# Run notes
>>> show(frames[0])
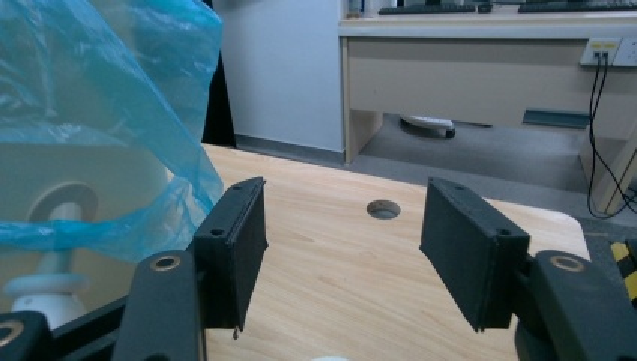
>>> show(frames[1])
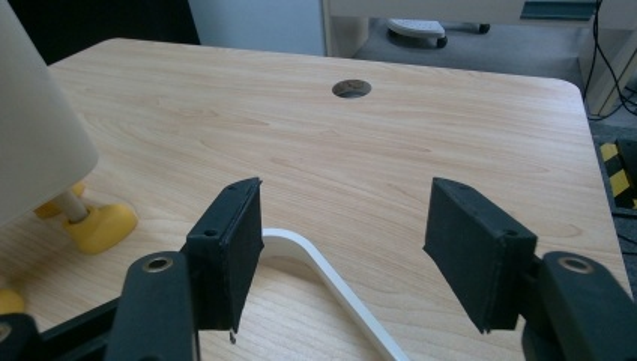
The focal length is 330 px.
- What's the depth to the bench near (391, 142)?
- approx. 0.32 m
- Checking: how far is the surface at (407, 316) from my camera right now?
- approx. 0.20 m
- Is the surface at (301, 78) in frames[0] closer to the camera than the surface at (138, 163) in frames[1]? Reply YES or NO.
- NO
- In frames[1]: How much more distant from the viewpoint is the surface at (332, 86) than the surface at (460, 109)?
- approx. 0.06 m
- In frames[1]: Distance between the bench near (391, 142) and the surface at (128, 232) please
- approx. 0.25 m
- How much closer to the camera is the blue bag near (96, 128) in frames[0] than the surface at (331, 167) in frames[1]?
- 0.18 m
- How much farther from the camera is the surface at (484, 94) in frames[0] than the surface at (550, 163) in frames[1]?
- 1.03 m
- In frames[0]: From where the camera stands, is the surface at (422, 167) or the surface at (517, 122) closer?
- the surface at (517, 122)
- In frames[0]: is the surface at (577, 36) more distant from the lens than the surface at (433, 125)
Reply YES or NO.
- NO
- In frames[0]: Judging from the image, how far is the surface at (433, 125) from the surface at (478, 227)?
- approx. 2.04 m
